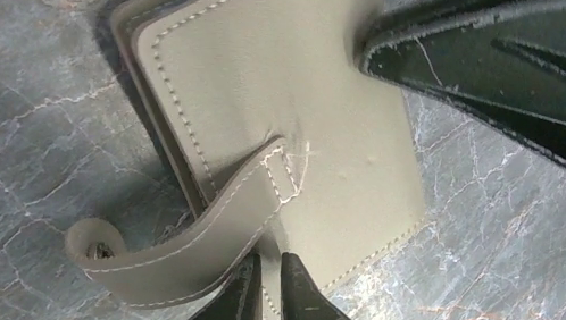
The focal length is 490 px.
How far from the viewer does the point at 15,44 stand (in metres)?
0.108

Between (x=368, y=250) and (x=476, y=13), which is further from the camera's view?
(x=368, y=250)

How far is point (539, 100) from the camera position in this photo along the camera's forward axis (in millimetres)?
135

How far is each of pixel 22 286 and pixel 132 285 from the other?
1.22 inches

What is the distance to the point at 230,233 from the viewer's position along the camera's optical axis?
0.408 feet

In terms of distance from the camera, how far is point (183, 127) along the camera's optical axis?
0.403ft

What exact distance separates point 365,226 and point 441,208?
0.189 ft

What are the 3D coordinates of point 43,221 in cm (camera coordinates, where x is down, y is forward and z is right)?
(1.6, 12.0, -6.0)

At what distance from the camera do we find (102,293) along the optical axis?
13.4 cm

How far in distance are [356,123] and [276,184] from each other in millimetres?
33

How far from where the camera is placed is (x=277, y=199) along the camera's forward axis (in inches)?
5.53

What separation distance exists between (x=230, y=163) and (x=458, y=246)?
137 mm

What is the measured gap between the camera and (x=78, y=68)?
117 mm

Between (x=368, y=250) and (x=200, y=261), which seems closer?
(x=200, y=261)

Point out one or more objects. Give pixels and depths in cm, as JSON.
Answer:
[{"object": "card holder", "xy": [286, 76], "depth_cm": 13.5}]

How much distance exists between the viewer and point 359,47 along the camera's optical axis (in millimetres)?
148

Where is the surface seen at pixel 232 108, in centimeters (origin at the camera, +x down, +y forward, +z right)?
(-1.3, 12.8, -1.3)
